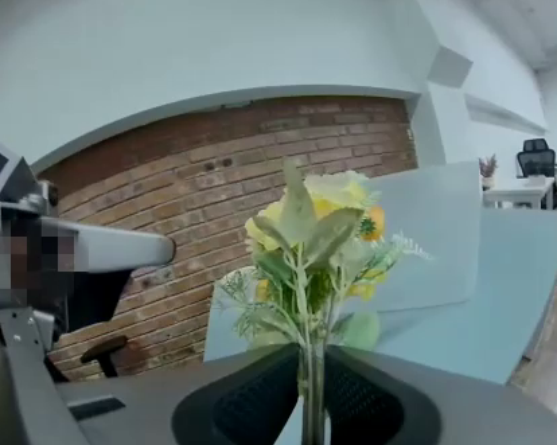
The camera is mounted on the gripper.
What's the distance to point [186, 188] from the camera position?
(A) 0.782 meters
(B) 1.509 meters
(A) 0.782 meters
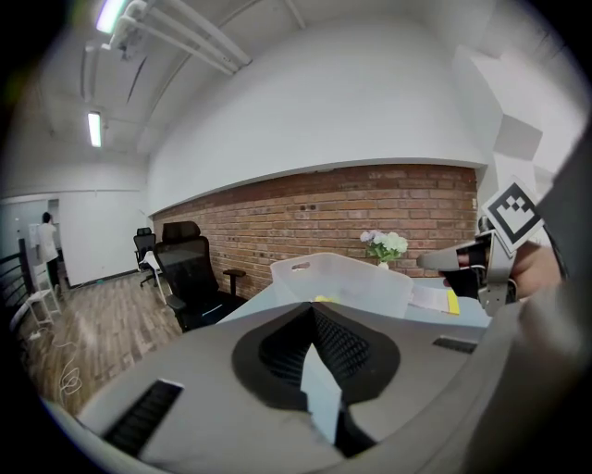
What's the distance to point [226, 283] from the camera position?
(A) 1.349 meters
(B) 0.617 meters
(A) 1.349 meters
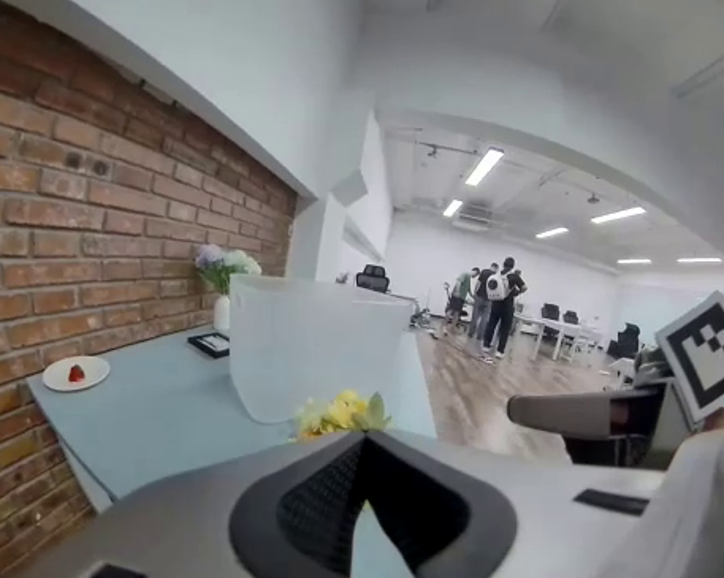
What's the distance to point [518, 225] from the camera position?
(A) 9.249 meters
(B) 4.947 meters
(B) 4.947 meters
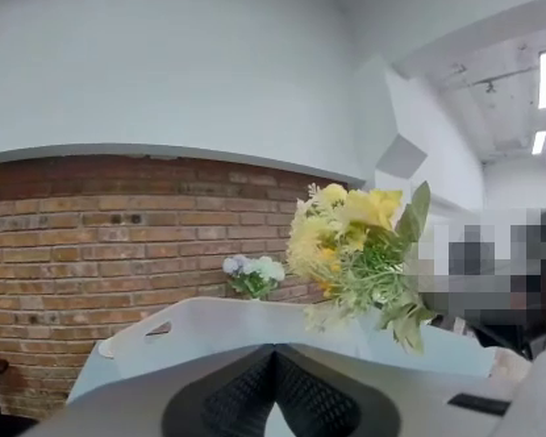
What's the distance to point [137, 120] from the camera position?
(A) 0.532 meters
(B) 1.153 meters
(A) 0.532 meters
